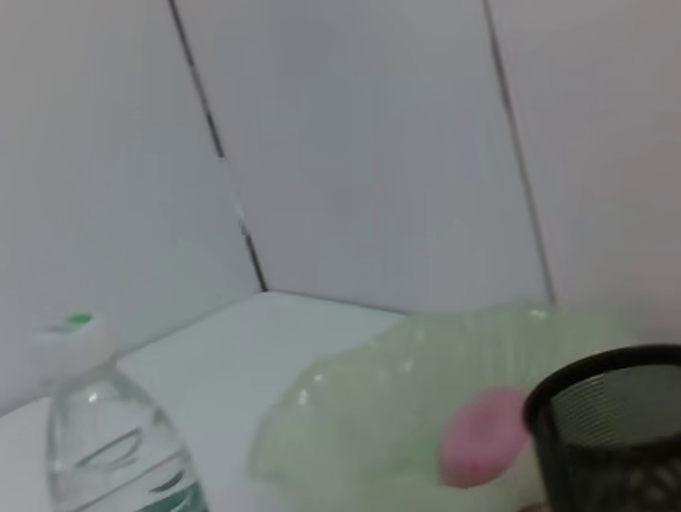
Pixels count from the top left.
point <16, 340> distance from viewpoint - 0.89 m
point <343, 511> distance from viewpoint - 0.55 m
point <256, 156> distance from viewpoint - 0.93 m
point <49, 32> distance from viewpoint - 0.89 m
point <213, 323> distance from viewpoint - 0.95 m
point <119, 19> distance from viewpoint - 0.92 m
